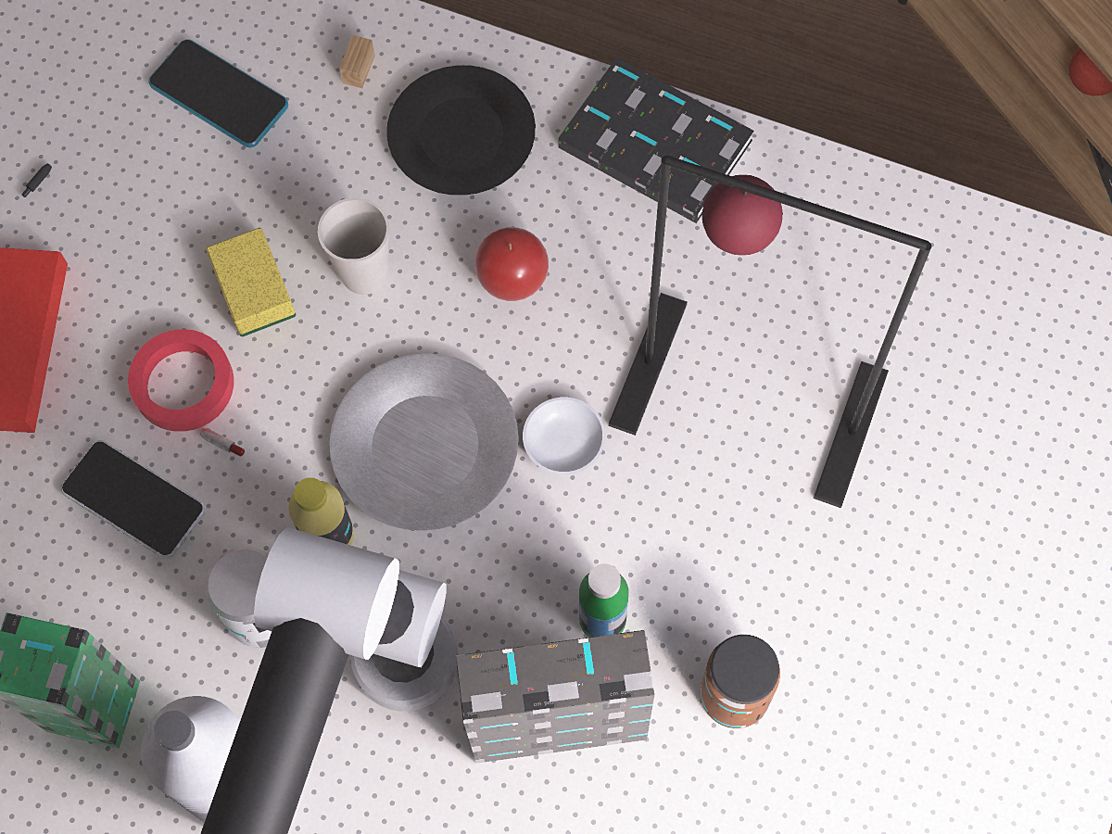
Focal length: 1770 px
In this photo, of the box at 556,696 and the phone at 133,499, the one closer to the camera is the box.
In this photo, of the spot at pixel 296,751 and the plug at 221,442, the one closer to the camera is the spot at pixel 296,751.
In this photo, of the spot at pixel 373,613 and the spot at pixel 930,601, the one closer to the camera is the spot at pixel 373,613.
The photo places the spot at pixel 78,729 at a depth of 6 feet.
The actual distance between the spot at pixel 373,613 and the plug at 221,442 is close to 2 feet.
